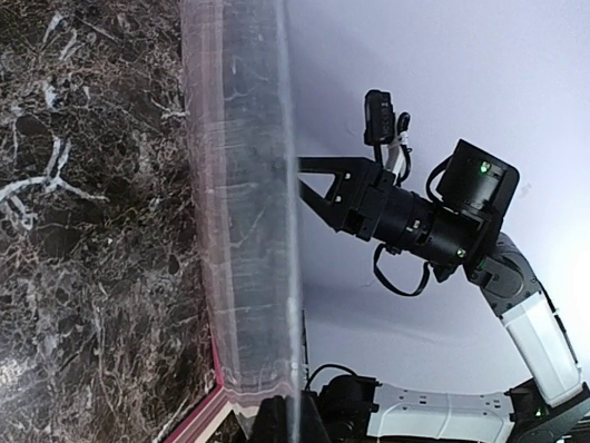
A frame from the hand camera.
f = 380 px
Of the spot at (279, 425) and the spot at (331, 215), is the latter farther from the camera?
yes
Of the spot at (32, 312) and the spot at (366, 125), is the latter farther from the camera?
yes
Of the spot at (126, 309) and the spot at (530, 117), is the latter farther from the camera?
yes
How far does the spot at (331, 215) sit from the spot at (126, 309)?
The distance is about 7.7 inches.
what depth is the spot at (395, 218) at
Approximately 13.8 inches.
